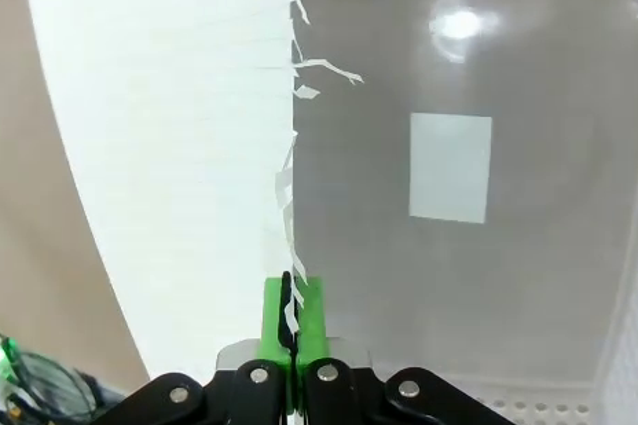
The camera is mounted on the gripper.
(1) I'd like to know the width of the paper at (x=448, y=143). (Unit: mm) No need to be exact. Return JSON.
Solution: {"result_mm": 35}
(2) What distance separates the paper at (x=448, y=143) from the camera, in mm? No need to be exact. Return JSON.
Solution: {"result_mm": 210}
(3) how far away is the paper at (x=448, y=143) from the white perforated plastic basket at (x=568, y=308)
(Unit: mm) No need to be exact. Return JSON.
Solution: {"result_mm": 104}
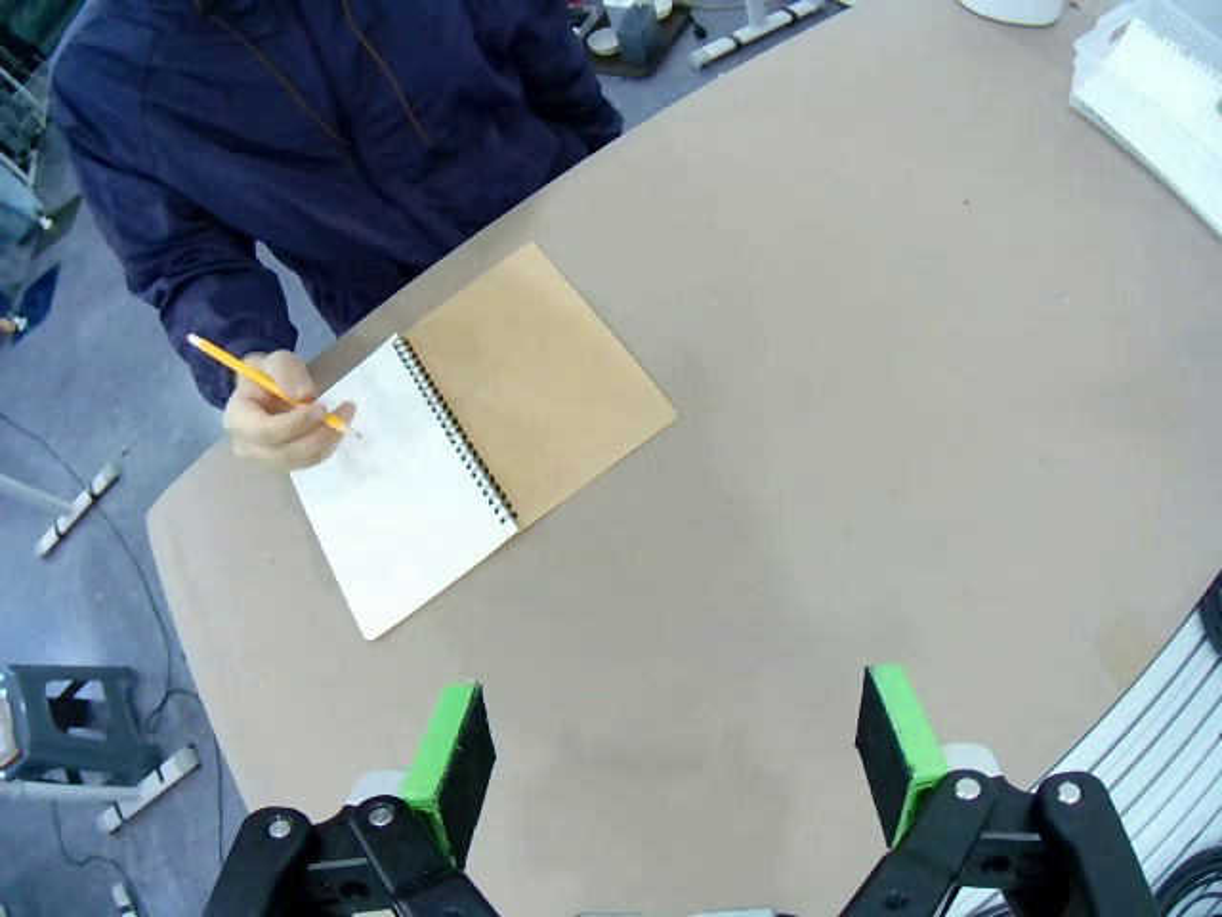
(4) I'd like to know the width of the notebook at (x=506, y=400). (Unit: mm) No need to be exact. Return JSON.
Solution: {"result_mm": 280}
(5) What distance separates the white perforated plastic basket at (x=1117, y=100) from the camera, in mm? No need to be exact. Return JSON.
Solution: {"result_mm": 420}
(6) how far away is the notebook at (x=506, y=400) from the white perforated plastic basket at (x=1117, y=100)
(Unit: mm) No need to be exact. Return JSON.
Solution: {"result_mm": 593}
